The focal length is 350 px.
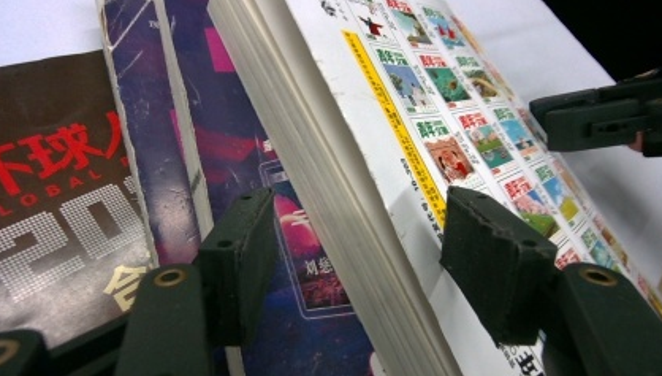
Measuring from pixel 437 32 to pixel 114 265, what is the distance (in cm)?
19.3

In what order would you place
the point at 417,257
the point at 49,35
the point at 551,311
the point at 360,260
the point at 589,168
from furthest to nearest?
1. the point at 589,168
2. the point at 49,35
3. the point at 360,260
4. the point at 417,257
5. the point at 551,311

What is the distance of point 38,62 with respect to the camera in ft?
0.426

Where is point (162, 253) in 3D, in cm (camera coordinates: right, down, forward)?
(-5.5, 2.1, 11.1)

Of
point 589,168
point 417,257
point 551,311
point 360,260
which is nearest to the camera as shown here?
point 551,311

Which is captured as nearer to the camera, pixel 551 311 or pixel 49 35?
pixel 551 311

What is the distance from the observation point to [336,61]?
125 millimetres

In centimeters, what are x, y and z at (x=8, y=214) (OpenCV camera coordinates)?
(-10.0, 0.8, 10.6)

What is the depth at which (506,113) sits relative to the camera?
0.195 metres

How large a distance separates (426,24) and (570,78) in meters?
0.222

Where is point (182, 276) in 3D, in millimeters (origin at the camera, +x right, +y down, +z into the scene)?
(-28, 17, 66)

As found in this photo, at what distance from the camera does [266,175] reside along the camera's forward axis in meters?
0.128

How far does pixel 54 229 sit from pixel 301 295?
82 millimetres

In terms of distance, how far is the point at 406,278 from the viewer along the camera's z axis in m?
0.106

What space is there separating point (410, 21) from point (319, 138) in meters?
0.106

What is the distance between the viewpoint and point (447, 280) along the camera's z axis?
93 mm

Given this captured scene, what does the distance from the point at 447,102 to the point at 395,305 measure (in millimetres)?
100

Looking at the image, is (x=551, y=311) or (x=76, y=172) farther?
(x=76, y=172)

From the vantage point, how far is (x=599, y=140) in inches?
7.35

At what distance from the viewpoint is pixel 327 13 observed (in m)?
0.136

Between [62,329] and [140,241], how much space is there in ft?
0.103

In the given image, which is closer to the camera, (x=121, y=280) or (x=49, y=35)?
(x=121, y=280)

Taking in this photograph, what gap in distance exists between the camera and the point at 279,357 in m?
0.103
